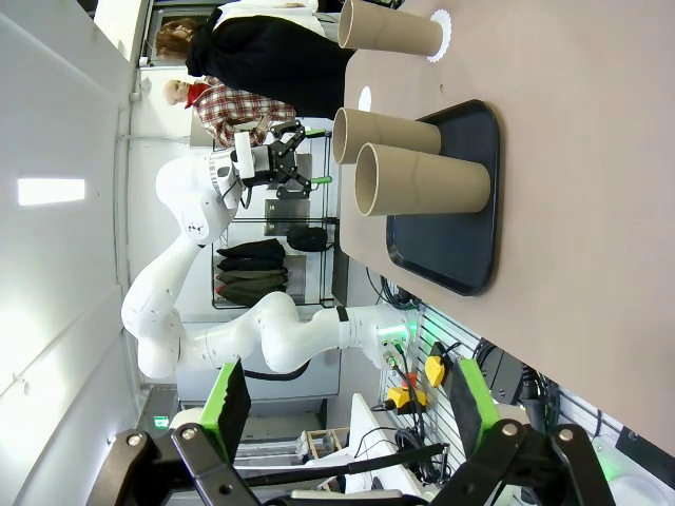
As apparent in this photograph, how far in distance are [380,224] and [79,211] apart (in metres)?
3.09

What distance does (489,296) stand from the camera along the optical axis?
1.518 ft

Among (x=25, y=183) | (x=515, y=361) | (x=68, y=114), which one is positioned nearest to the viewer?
(x=515, y=361)

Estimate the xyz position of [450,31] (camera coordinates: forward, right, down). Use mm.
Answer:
(506, 176, -364)

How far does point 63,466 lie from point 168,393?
2305 millimetres

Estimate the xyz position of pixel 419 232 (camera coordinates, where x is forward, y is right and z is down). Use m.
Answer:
(0.654, 0.140, -0.053)

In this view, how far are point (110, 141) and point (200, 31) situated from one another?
2.37 m

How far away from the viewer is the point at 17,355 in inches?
68.60

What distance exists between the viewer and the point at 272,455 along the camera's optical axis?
11.960 ft

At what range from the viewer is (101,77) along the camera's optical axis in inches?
114.51

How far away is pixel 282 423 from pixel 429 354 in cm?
444.9

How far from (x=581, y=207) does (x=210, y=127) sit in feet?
7.40

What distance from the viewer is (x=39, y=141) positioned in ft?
6.66

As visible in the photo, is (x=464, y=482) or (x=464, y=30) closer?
(x=464, y=482)

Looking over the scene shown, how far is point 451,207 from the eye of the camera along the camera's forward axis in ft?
1.50

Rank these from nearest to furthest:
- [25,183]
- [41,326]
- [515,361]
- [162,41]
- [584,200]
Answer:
1. [584,200]
2. [515,361]
3. [162,41]
4. [25,183]
5. [41,326]

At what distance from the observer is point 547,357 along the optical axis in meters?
0.36

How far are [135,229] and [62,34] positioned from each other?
245.5 centimetres

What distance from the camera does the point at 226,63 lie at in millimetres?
1693

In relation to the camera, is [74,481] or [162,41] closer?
[162,41]

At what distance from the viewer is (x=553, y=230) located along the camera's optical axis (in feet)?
1.16

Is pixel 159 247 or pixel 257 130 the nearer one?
pixel 257 130

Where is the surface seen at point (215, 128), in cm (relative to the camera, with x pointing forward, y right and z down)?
(215.9, -75.5, -82.5)
